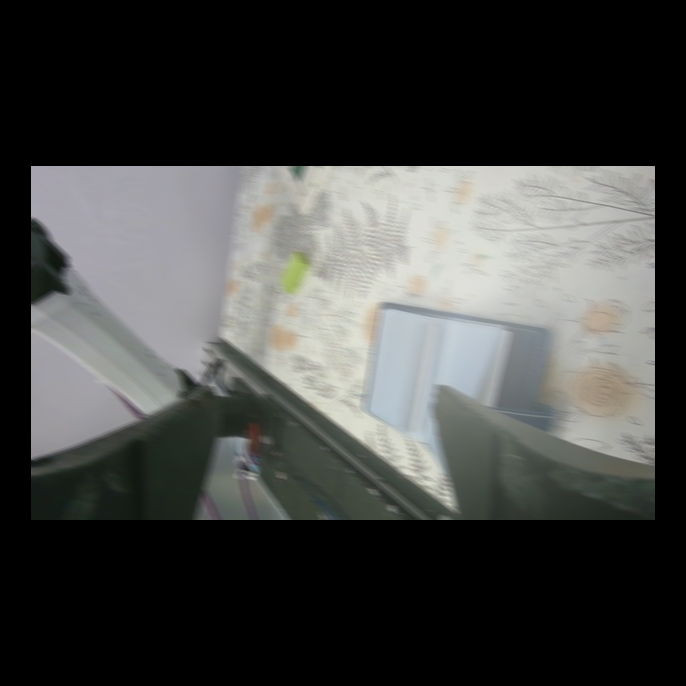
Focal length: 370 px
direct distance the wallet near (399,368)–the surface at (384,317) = 0.048 meters
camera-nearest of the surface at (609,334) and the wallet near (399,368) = The surface at (609,334)
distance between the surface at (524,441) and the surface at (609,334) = 0.149 meters
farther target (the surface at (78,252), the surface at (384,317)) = The surface at (78,252)
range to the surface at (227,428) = 0.532 meters
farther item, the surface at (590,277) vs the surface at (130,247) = The surface at (130,247)
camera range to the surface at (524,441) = 0.088 meters
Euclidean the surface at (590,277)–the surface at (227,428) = 0.473 meters
